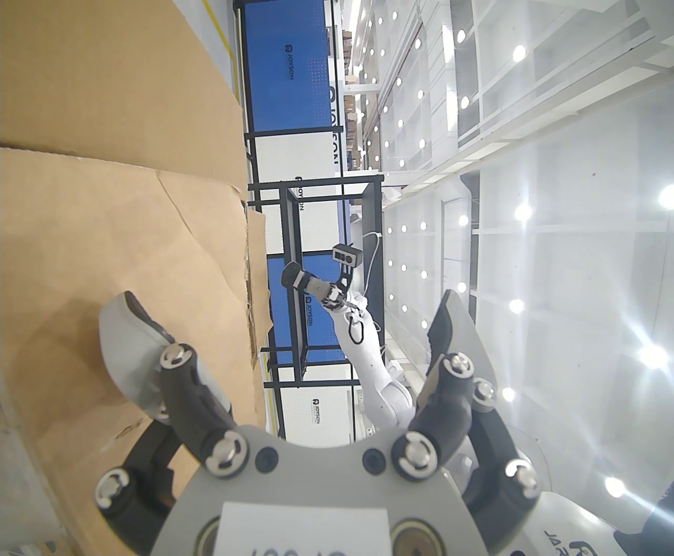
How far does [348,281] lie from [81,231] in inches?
20.80

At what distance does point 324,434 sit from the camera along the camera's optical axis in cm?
360.0

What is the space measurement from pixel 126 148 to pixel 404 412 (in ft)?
2.15

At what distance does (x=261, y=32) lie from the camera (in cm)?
266.7

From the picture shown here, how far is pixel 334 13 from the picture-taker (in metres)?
2.64

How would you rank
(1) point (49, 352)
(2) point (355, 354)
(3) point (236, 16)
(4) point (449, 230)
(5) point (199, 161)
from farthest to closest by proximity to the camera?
1. (4) point (449, 230)
2. (3) point (236, 16)
3. (2) point (355, 354)
4. (5) point (199, 161)
5. (1) point (49, 352)

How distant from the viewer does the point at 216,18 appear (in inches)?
85.69

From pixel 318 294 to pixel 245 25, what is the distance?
370.2 cm

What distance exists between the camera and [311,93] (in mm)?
2814

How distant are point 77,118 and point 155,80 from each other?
71 mm

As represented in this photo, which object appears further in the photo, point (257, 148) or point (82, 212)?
point (257, 148)

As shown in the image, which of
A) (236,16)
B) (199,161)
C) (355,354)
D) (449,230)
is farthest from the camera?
(449,230)

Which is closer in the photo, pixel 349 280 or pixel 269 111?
pixel 349 280

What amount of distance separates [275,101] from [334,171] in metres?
1.03

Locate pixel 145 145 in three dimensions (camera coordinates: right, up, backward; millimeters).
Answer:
(-100, 78, -137)

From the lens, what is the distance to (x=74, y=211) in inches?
3.83

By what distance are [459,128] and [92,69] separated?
544.7 cm

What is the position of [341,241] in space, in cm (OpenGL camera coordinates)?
(24.5, 52.1, -320.3)

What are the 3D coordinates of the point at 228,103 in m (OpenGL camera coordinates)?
(-0.100, 0.192, -0.262)

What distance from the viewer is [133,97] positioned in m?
0.12

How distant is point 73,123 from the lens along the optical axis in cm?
9.2

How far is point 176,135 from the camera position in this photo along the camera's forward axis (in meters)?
0.17

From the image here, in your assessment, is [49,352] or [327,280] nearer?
[49,352]
